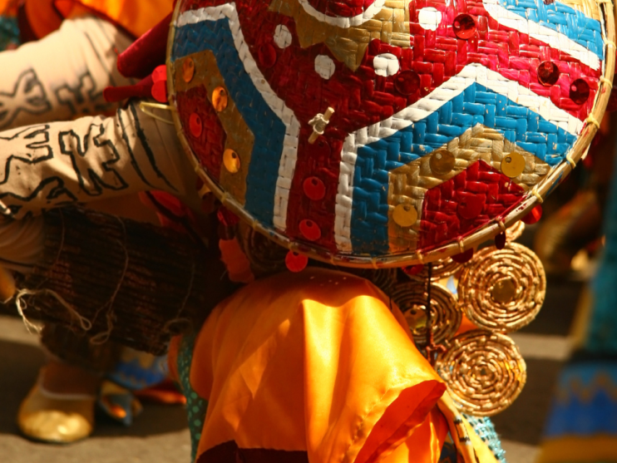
* **distance between the gold spiral disc ornament at [484, 371] and the gold slipper shoe at [56, 416]:** 0.78 meters
* **Euclidean distance the spot at [529, 184] to the spot at [526, 90]:** 0.09 meters
* **the spot at [526, 90] z distance from camera:** 1.64 meters
* **distance the spot at [68, 227] to the spot at [318, 109]:** 0.39 meters
